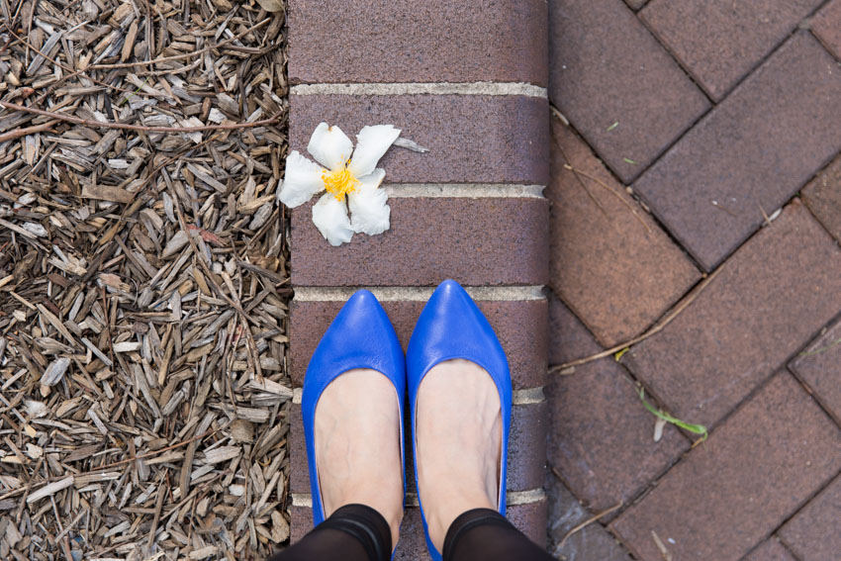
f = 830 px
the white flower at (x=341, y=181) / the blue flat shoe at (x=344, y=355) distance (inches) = 5
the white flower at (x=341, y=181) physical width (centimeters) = 9
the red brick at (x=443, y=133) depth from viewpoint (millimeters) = 626
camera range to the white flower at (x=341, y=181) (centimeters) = 63
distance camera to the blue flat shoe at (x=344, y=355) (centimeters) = 66
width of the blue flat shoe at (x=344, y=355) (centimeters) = 8
